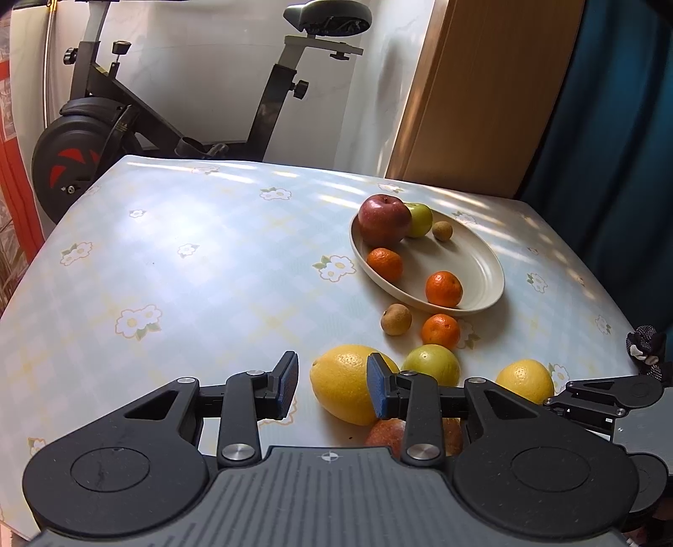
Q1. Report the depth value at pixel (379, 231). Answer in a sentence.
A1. The z-distance from the camera to pixel (379, 231) is 0.337 metres.

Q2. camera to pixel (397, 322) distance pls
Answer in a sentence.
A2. The depth at pixel (397, 322) is 0.275 metres.

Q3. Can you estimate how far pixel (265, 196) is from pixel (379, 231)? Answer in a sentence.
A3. The segment joining pixel (379, 231) and pixel (265, 196) has a length of 0.183 metres.

